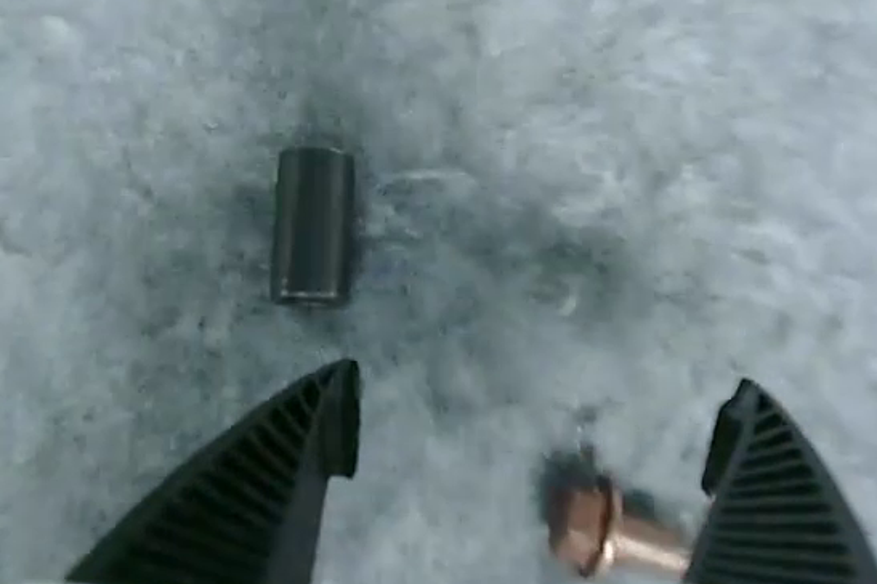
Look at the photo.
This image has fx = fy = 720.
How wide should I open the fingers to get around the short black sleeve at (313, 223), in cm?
I'd estimate 1.8 cm.

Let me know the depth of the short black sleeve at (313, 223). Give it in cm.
Approximately 15.6 cm.

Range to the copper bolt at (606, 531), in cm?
About 13.9 cm from the camera.

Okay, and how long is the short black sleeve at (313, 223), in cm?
That's around 3.5 cm.

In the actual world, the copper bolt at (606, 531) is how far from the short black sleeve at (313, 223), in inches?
It comes to 3.4 in.

